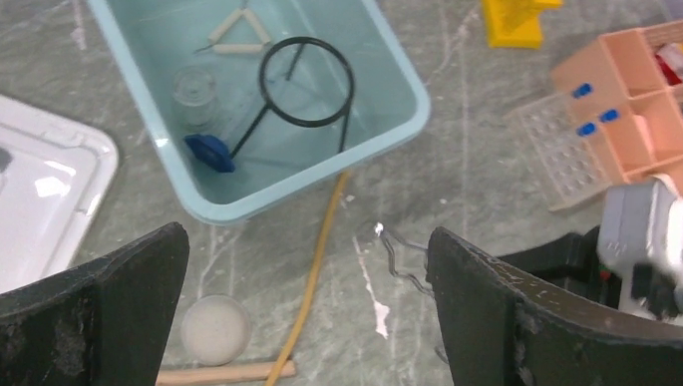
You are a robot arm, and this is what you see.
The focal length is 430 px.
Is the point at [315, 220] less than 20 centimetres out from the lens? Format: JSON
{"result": false}
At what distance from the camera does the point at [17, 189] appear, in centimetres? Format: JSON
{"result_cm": 38.9}
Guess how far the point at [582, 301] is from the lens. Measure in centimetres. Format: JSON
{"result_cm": 8.7}
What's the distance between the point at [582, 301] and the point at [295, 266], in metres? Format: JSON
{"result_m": 0.376}
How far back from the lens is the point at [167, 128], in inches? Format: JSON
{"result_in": 11.8}
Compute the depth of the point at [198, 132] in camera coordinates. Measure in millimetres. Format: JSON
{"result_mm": 416}
